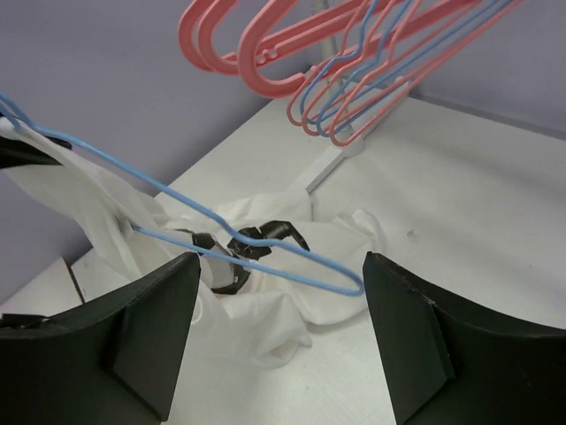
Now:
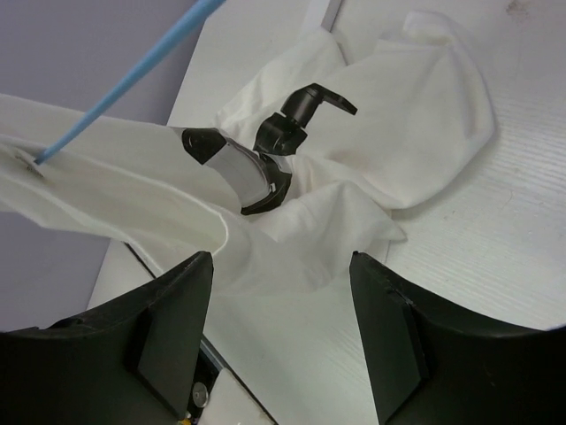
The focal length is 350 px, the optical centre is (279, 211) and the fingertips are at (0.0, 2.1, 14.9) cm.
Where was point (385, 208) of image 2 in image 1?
[304, 320]
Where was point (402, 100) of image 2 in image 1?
[338, 257]
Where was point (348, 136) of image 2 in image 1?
[298, 264]
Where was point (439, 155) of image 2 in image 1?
[348, 298]
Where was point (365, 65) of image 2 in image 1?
[323, 227]
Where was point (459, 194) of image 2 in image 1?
[352, 327]
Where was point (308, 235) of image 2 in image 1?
[251, 320]
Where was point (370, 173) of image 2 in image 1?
[303, 294]
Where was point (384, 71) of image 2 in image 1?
[333, 235]
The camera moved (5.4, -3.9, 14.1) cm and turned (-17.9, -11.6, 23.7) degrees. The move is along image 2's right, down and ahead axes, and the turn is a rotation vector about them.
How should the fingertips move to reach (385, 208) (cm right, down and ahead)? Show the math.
Same point in image 1: (304, 320)
Lens distortion: small
Without the rotation = (304, 320) rotated by (17.9, 11.6, -23.7) degrees = (393, 178)
Disparity in y = 178 - 208 = -30 px
Pixels from centre = 178 - 211 = -33 px
Depth = (focal length * move down - pixels from centre * move ahead) / disparity = (350 * (-3.9) - (-33) * 14.1) / (-30) = (-1365 - (-465.3)) / (-30) = -899.7 / (-30) = 30.0 cm
Right of the camera = (x - centre x) * depth / focal length = (385 - 279) * 30.0 / 350 = 9.1 cm
Down from the camera = (y - centre y) * depth / focal length = (208 - 211) * 30.0 / 350 = -0.3 cm
From the fingertips = (right, down, depth) - fingertips = (9.1, -0.3, 30.0) - (0.0, 2.1, 14.9) = (9.1, -2.4, 15.1) cm
Between the fingers? no
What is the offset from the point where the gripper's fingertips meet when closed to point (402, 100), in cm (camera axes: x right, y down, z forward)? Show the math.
Same point in image 1: (338, 257)
Lens distortion: small
Without the rotation = (338, 257) rotated by (17.9, 11.6, -23.7) degrees = (406, 103)
Disparity in x = 406 - 402 = 4 px, too small to triangulate
Estimated depth: about 31.2 cm
Right of the camera = (x - centre x) * depth / focal length = (402 - 279) * 31.2 / 350 = 11.0 cm
Down from the camera = (y - centre y) * depth / focal length = (100 - 211) * 31.2 / 350 = -9.9 cm
From the fingertips = (right, down, depth) - fingertips = (11.0, -9.9, 31.2) - (0.0, 2.1, 14.9) = (11.0, -12.0, 16.3) cm
Between the fingers? no
